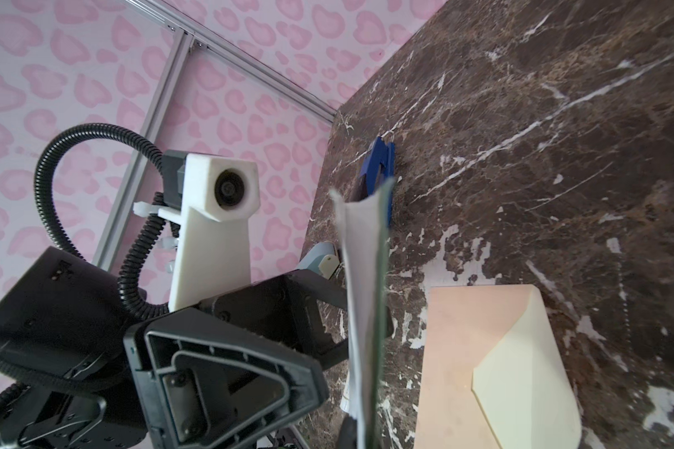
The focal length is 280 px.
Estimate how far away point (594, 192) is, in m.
0.211
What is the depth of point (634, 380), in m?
0.168
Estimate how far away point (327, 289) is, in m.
0.167
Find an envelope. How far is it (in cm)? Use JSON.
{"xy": [498, 420], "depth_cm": 22.6}
